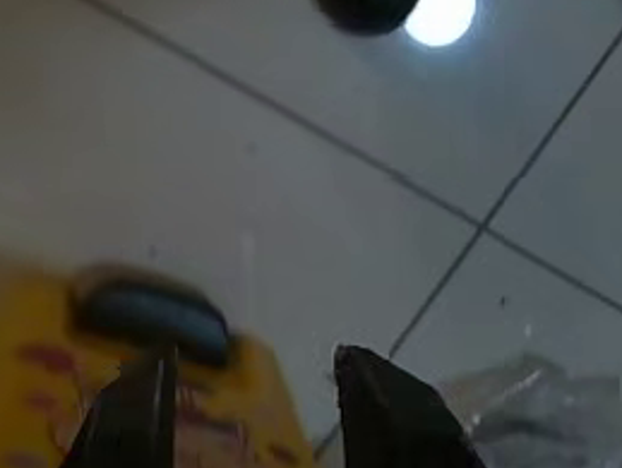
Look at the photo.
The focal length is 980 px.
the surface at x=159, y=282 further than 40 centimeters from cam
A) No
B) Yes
B
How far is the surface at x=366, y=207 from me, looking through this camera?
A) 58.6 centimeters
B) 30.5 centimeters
A
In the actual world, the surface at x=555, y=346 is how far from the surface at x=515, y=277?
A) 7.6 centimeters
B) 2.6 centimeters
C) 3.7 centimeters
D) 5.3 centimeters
D
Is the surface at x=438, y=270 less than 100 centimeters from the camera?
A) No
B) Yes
B
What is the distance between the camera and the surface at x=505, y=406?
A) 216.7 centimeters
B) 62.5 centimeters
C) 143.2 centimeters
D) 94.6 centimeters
B
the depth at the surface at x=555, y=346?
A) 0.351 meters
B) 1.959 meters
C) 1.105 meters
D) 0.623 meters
D
